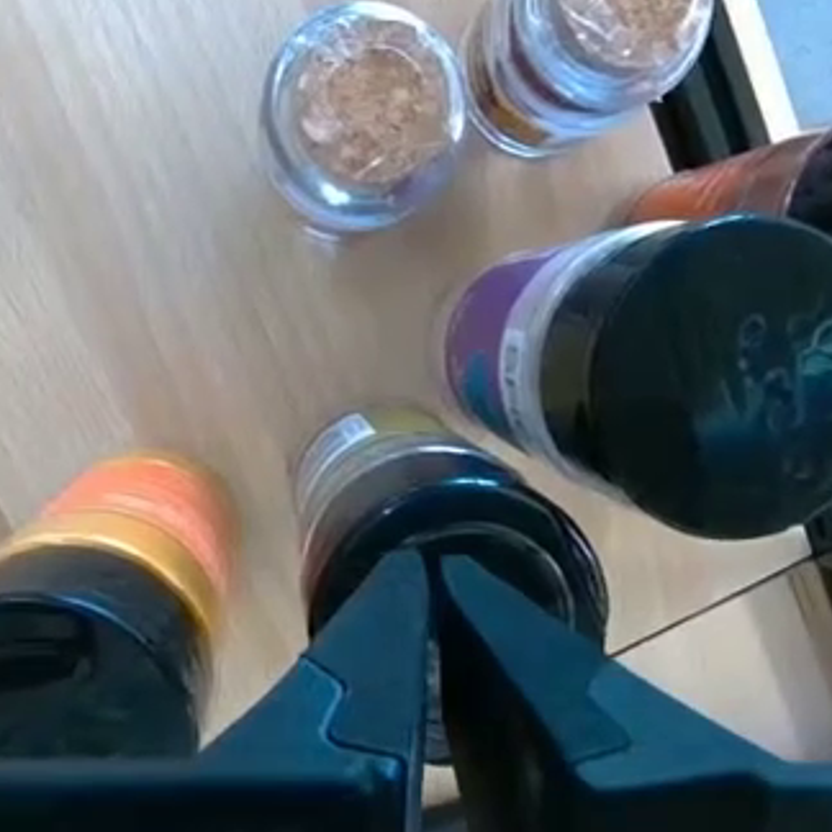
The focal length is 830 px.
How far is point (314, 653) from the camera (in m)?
0.075
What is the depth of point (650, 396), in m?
0.107
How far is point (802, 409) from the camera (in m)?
0.107
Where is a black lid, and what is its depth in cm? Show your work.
Pixel: (717, 340)
Edge pixels: (631, 498), (819, 234)
Span in the image = sqrt((819 - 631)**2 + (498 - 234)**2) = 324 px
Real span ~ 4.0 cm
Distance from the camera = focal length * real span / span in the image = 830 * 4.0 / 324 = 10.2 cm
